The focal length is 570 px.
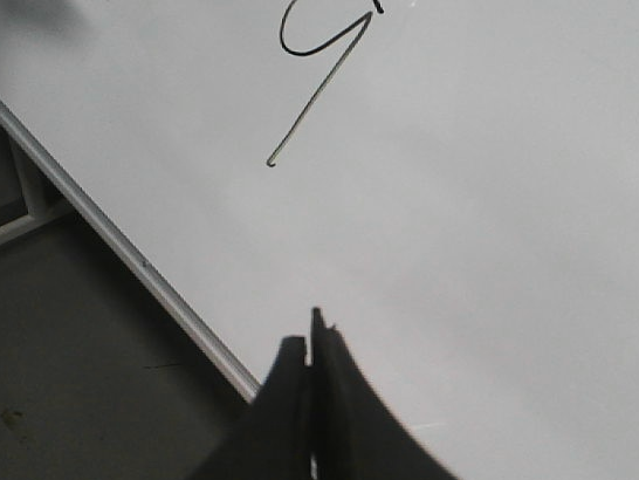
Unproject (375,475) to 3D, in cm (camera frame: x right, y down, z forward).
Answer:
(0.6, 2.7, 6.9)

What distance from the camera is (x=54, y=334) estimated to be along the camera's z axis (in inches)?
44.49

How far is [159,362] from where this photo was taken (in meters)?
1.130

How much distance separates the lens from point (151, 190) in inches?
18.49

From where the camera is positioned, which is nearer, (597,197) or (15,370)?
(597,197)

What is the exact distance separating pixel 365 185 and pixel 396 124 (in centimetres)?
4.3

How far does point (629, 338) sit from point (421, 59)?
19.2 centimetres

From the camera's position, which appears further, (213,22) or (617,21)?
(213,22)

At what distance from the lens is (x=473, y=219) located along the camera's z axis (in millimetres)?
338

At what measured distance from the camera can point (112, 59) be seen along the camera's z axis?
48.0 cm

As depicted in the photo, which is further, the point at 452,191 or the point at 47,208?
the point at 47,208

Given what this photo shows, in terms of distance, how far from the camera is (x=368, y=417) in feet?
0.271

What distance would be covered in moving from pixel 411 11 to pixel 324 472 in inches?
12.65

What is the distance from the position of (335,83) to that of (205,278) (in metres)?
0.179

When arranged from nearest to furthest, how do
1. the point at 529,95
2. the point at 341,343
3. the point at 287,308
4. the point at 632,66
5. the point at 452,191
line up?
the point at 341,343 < the point at 632,66 < the point at 529,95 < the point at 452,191 < the point at 287,308

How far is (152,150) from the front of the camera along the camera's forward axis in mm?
465

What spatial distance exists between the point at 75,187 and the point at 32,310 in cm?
74.8

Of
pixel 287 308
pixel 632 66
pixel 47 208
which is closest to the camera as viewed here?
pixel 632 66

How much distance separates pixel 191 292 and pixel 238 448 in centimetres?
39.2

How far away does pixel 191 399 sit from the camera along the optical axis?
3.593 ft

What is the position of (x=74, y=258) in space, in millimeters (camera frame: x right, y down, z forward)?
(-526, 39, 1230)

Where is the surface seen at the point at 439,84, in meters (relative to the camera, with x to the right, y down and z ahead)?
(0.072, -0.093, 0.346)

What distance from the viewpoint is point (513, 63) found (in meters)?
0.323
